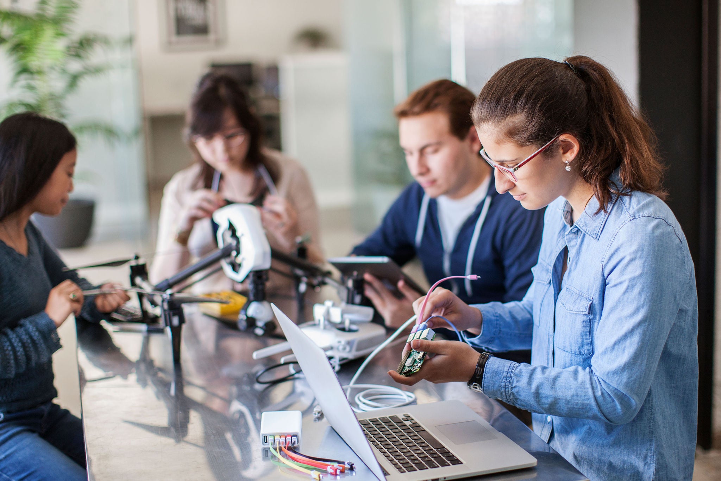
depth to the red cable at 313,463	1.5 meters
3D distance between the point at 394,339 and the red-framed eyeglasses at 513,169	0.6 meters
viewer distance to the tablet	2.1 meters
farther object (the laptop keyboard | the point at 718,336)	The point at 718,336
3D distance between the tablet at 376,270 and the red cable at 313,463	0.7 meters
distance camera to the white coiled cable at 378,390	1.7 meters
estimated depth of the red-framed eyeglasses	1.6 meters
the point at 287,385 camera depth	1.8 meters
